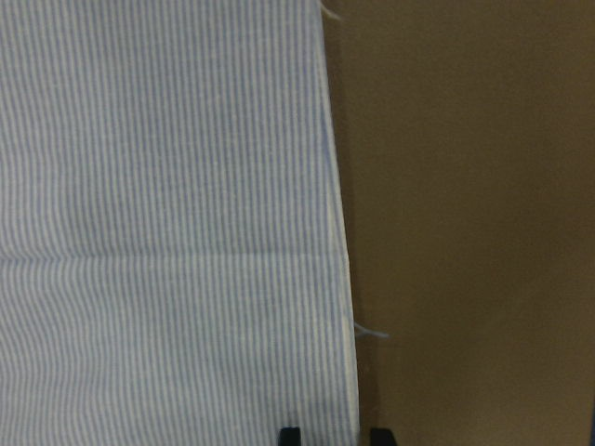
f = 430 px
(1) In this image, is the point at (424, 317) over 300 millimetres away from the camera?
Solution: no
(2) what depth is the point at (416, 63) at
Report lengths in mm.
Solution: 140
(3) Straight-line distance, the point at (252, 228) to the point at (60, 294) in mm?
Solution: 73
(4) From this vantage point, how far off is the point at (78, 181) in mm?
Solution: 148
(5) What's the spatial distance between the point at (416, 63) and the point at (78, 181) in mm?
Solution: 121
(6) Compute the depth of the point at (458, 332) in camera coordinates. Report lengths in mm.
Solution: 151
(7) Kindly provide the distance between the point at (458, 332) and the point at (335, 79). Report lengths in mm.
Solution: 97
